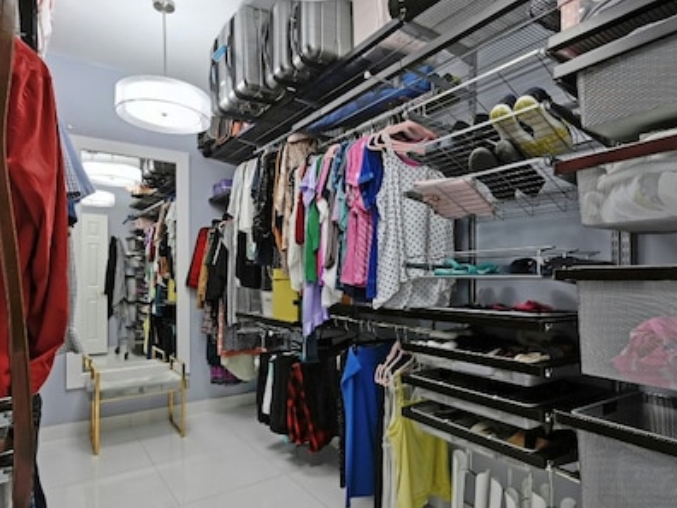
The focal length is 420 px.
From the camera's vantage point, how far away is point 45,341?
84cm

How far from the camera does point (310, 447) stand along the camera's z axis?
2283mm

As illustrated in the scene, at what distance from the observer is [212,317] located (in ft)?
11.4

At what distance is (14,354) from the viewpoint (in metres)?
0.61

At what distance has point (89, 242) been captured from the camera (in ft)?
10.8

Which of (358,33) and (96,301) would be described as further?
(96,301)

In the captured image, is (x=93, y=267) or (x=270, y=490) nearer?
(x=270, y=490)

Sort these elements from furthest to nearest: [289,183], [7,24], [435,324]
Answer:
[289,183], [435,324], [7,24]

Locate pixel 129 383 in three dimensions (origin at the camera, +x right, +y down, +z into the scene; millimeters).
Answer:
(-1524, 956, 3009)

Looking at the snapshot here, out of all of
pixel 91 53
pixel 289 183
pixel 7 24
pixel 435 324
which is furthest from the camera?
pixel 91 53

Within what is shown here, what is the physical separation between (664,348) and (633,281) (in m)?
0.16

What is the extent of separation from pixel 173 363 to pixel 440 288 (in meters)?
2.58

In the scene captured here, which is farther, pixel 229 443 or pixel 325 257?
pixel 229 443

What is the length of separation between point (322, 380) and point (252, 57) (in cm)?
185

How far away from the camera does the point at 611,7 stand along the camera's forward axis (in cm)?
100

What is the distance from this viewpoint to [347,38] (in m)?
2.12

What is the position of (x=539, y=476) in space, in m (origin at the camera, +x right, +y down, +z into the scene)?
(0.76, 0.85, 1.53)

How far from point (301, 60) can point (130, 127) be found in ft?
6.34

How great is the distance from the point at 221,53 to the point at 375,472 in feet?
8.10

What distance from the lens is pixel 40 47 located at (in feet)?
3.63

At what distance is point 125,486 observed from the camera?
7.36ft

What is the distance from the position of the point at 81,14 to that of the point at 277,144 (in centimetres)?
137

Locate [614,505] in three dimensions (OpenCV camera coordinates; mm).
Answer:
(662, 604, 960)
